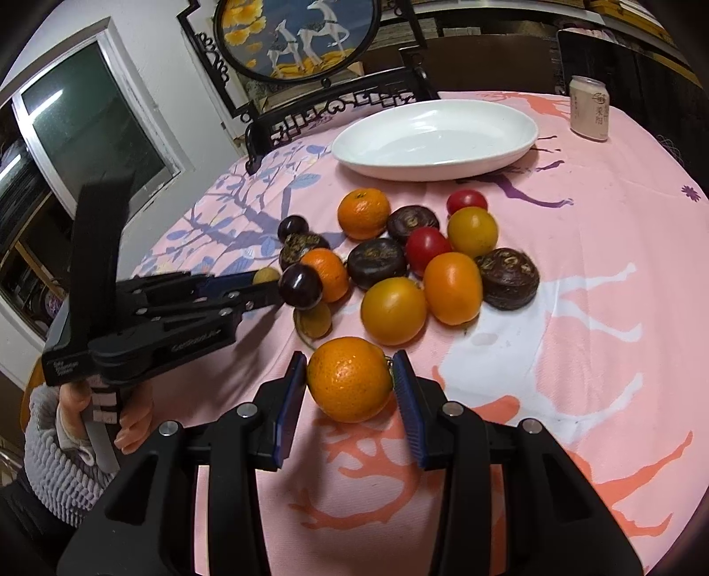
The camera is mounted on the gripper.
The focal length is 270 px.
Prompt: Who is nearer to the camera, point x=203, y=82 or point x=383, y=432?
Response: The closer one is point x=383, y=432.

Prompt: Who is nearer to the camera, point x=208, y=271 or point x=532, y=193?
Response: The closer one is point x=532, y=193.

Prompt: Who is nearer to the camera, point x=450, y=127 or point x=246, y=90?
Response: The closer one is point x=450, y=127.

